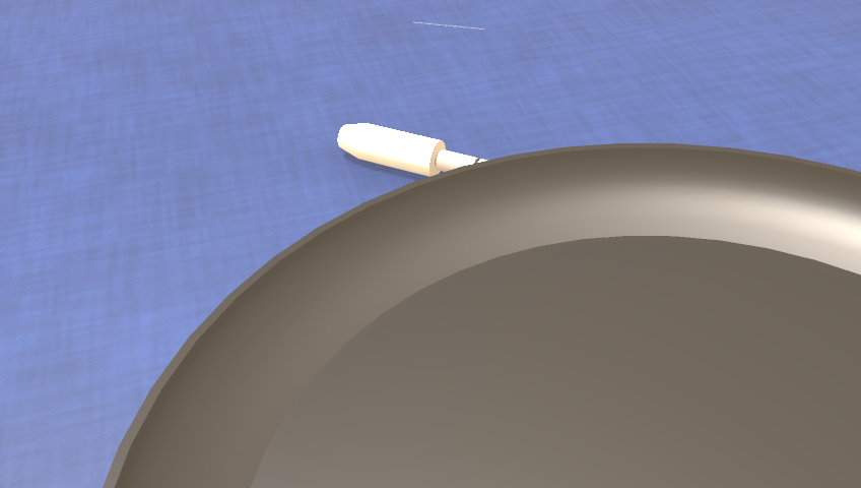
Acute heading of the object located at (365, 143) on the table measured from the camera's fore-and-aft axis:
63 degrees
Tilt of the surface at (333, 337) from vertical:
69 degrees
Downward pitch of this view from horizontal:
39 degrees
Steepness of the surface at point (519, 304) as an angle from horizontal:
0 degrees
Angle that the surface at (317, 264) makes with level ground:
44 degrees
